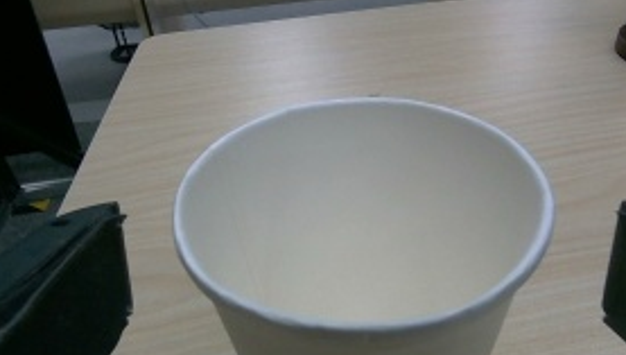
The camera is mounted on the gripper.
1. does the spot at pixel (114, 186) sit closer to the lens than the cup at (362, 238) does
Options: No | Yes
No
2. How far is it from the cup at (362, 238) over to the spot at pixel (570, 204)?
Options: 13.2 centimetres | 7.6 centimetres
13.2 centimetres
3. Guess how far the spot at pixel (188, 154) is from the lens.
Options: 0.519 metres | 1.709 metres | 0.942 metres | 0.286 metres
0.286 metres
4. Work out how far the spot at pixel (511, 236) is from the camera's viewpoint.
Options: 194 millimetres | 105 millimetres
105 millimetres
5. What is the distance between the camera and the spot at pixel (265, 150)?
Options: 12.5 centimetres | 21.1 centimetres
12.5 centimetres
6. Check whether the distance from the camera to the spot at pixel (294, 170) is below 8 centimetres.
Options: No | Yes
No
